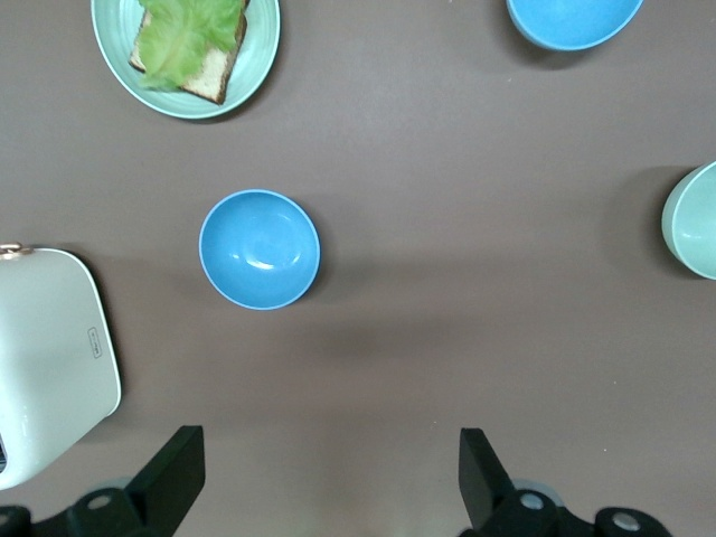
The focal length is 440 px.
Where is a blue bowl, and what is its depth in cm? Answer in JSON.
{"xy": [260, 248], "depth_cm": 51.7}
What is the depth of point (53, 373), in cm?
45.9
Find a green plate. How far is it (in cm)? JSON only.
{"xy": [115, 17], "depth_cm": 46.9}
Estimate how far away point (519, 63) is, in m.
0.468
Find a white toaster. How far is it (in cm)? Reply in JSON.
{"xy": [60, 386], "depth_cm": 46.8}
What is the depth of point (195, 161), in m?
0.510
